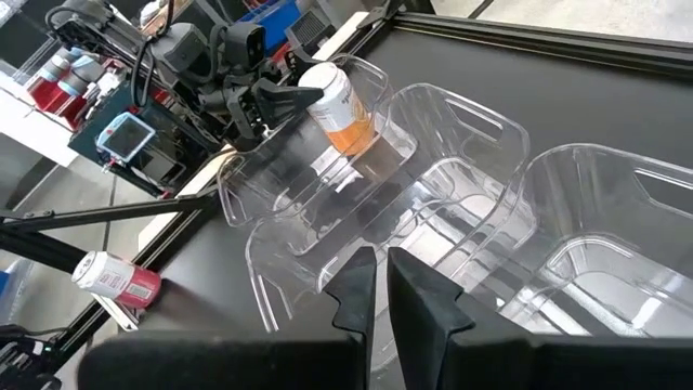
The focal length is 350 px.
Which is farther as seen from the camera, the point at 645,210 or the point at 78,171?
the point at 78,171

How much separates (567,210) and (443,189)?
14.2cm

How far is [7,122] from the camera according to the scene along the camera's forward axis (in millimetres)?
3478

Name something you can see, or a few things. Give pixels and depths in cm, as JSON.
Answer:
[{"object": "can", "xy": [338, 106], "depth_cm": 43.3}]

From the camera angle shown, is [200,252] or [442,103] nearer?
[442,103]

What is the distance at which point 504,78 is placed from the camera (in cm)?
44.2

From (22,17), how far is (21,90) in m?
0.706

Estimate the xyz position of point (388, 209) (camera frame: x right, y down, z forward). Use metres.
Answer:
(0.050, 0.014, 0.431)

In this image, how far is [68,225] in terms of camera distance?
57.2 centimetres

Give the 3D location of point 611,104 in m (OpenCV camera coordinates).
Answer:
(0.261, -0.093, 0.343)

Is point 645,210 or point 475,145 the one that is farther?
point 475,145

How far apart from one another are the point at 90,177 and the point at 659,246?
499.3cm

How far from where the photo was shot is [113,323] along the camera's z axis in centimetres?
68.7

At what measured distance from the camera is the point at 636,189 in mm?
215

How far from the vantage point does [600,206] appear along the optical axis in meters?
0.248

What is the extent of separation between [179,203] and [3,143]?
4.396 m

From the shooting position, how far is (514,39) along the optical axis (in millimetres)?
454

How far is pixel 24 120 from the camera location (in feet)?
11.583
